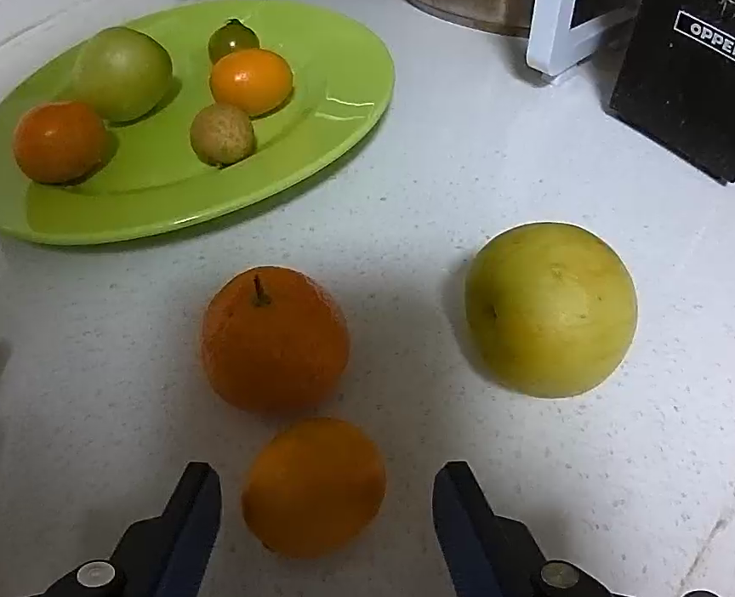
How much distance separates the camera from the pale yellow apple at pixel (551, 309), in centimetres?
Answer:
around 12.2 centimetres
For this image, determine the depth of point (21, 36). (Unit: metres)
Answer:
around 0.352 metres
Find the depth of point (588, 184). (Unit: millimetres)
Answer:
around 216 millimetres
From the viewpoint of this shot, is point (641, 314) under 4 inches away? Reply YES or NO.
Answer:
NO
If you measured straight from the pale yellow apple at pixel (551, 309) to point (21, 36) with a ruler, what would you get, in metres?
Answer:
around 0.483 metres
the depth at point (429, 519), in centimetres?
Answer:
around 13.0 centimetres
